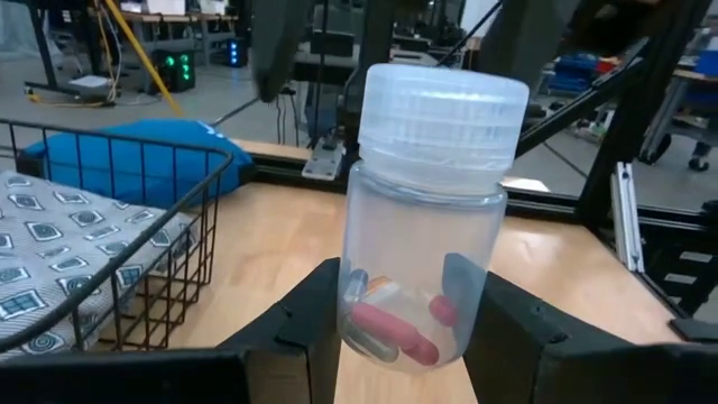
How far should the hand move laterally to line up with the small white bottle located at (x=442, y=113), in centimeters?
Just about 0.4 cm to the right.
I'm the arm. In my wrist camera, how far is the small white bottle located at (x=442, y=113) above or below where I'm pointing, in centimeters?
Should be 4.9 cm up.
